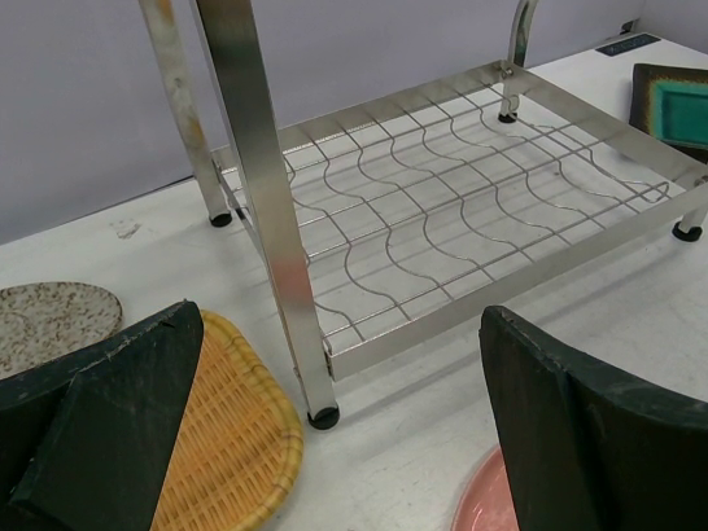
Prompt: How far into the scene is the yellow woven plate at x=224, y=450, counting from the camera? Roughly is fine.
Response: The depth is 0.34 m.

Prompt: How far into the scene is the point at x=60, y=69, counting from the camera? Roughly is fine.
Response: The depth is 0.50 m.

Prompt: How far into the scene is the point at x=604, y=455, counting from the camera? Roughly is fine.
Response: The depth is 0.07 m.

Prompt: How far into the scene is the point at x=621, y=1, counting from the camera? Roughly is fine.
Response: The depth is 0.81 m.

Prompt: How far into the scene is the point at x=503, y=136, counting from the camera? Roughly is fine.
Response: The depth is 0.62 m.

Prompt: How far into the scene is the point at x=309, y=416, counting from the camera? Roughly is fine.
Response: The depth is 0.37 m.

